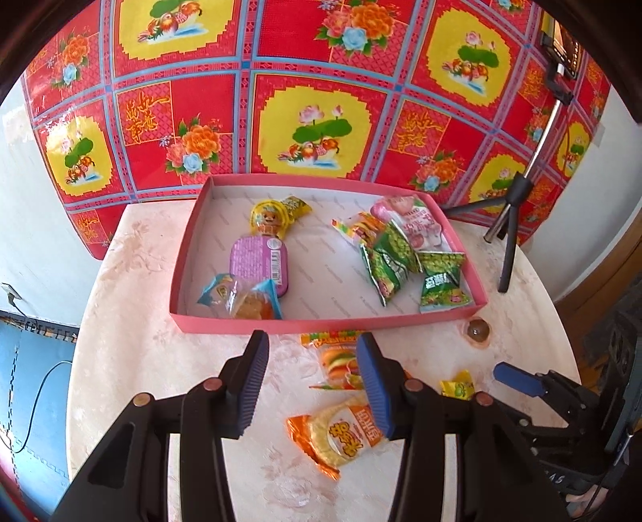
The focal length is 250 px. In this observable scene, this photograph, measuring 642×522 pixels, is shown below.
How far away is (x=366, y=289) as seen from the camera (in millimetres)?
221

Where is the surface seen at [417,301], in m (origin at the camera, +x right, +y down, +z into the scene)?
(0.104, 0.027, 0.223)

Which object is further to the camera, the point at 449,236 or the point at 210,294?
the point at 449,236

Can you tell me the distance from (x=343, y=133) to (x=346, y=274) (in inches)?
5.79

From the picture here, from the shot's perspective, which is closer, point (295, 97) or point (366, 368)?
point (366, 368)

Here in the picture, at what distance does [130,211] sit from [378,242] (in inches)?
11.36

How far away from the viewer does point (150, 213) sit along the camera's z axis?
0.237m

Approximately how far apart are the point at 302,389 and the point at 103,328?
17.5cm

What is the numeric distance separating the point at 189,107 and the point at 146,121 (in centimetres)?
5.2

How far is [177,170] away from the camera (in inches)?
9.04

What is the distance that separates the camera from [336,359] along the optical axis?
0.154 m

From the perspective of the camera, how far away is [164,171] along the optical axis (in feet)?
0.742

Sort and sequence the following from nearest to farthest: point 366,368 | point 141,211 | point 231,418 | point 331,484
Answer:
point 231,418 → point 366,368 → point 331,484 → point 141,211

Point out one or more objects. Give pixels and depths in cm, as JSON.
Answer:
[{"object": "pink tray", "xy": [321, 323], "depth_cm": 16.4}, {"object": "pink pouch", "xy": [415, 223], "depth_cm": 24.9}, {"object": "burger gummy packet", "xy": [339, 361], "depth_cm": 15.3}, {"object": "blue-ended candy", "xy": [240, 299], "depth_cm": 15.4}, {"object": "orange bread packet", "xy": [344, 435], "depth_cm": 12.7}, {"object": "purple cup", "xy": [259, 263], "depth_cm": 19.5}]

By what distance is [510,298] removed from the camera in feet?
0.833

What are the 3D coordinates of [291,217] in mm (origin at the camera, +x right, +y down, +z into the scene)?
(-19, -56, 241)

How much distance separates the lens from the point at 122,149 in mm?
187

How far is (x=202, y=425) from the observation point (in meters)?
0.058
